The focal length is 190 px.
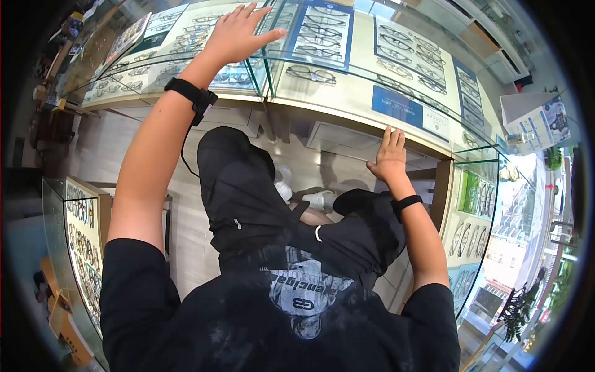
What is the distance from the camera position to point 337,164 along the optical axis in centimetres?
113.7

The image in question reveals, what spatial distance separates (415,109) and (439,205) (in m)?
0.340

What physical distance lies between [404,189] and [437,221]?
0.289 metres

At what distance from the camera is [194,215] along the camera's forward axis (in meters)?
1.182

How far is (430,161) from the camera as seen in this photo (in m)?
0.677

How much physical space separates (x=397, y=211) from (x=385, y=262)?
176 millimetres

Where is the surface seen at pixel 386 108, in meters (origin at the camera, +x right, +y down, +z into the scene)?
(0.267, -0.244, 0.480)

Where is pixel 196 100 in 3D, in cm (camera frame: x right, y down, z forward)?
(-14.6, -13.3, 22.9)

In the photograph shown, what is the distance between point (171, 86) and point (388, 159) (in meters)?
0.489

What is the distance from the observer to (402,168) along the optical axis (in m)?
0.420

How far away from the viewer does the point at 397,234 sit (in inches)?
20.42

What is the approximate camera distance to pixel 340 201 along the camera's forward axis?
0.820 metres

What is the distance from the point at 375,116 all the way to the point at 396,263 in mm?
652

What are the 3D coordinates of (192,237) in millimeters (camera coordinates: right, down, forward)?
(-734, 330, 1177)

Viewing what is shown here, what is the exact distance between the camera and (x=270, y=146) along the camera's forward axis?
1181 millimetres

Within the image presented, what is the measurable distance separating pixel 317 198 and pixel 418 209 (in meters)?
0.565

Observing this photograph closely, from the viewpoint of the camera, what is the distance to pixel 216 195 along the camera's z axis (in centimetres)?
47.4

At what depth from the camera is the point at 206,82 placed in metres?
0.229
